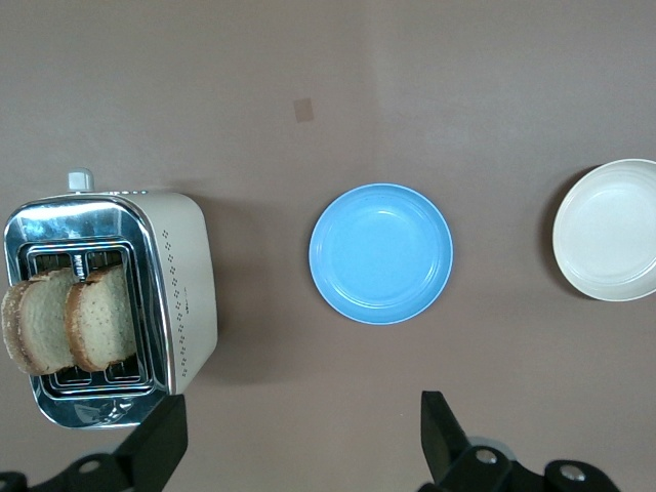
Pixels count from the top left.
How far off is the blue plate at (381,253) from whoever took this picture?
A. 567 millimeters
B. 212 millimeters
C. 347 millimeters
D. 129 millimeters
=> A.
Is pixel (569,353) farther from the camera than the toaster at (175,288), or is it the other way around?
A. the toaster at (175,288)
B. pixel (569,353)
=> B.
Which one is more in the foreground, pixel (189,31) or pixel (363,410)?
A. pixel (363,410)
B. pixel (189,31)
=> B.
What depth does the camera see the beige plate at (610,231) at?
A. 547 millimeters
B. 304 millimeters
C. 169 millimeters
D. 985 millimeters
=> A.
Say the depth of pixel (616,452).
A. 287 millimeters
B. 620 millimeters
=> B.
